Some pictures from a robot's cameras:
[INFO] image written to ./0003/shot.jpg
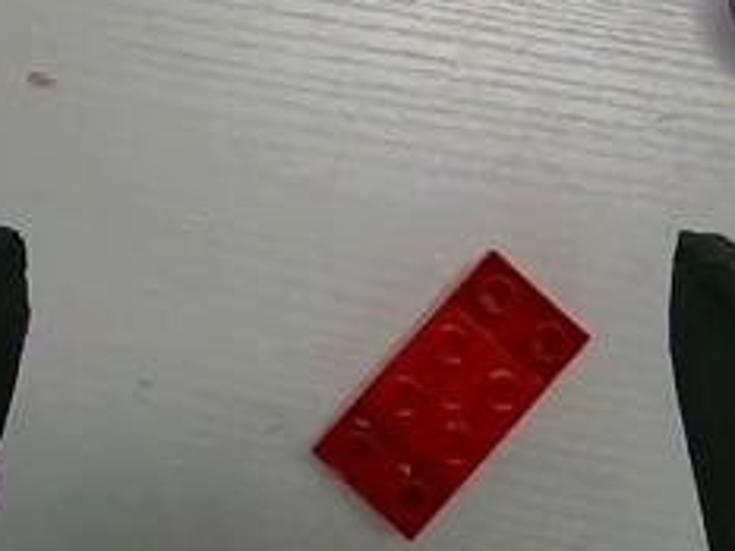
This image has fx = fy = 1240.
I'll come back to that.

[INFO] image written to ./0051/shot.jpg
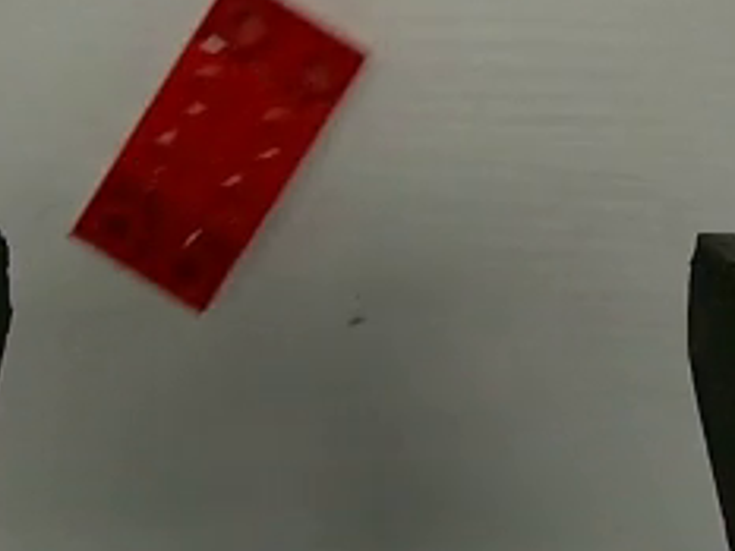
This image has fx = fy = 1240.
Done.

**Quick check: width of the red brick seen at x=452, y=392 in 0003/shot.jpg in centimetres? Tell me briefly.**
Just about 3.2 cm.

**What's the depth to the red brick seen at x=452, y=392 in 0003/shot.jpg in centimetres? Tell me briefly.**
I'd estimate 28.7 cm.

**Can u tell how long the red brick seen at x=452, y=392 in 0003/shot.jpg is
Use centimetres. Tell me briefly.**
It's 6.3 cm long.

